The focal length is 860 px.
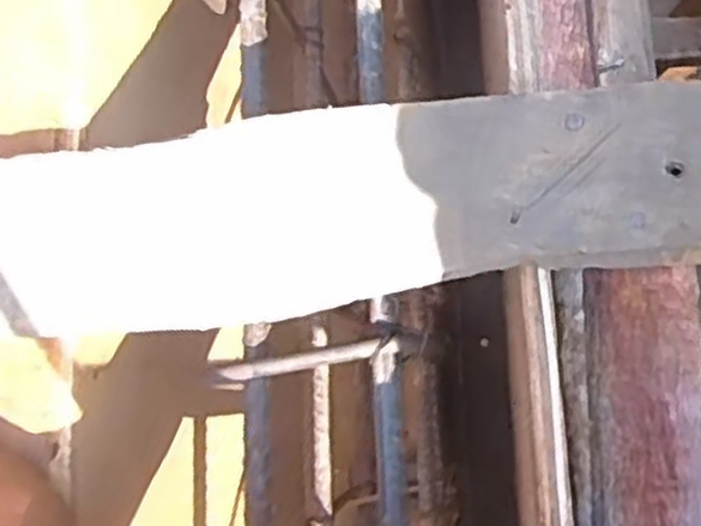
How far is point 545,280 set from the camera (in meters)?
0.322

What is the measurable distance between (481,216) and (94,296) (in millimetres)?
144

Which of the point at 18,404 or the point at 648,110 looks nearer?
the point at 648,110

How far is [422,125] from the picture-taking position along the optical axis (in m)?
0.317

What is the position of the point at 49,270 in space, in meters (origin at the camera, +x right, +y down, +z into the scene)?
(-0.107, 0.001, 0.338)

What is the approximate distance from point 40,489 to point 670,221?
244 millimetres

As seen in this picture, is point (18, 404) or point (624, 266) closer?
point (624, 266)

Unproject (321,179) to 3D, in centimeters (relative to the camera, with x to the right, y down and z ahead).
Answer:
(-0.9, -3.2, 32.3)

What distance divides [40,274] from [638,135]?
22.6 centimetres

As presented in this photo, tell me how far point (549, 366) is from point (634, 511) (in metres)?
0.060

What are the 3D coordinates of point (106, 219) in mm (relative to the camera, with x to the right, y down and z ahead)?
(-88, -18, 337)

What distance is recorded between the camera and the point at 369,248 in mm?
322

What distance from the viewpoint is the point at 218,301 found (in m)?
0.330

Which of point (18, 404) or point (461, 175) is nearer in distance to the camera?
point (461, 175)

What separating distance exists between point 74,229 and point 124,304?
0.112ft

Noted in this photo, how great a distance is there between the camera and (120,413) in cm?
43.9

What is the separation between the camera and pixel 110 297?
0.333 m

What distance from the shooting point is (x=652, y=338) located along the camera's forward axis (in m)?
0.314

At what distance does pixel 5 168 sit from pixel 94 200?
0.035m

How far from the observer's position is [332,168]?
32.2 centimetres

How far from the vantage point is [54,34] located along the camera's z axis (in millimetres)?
368
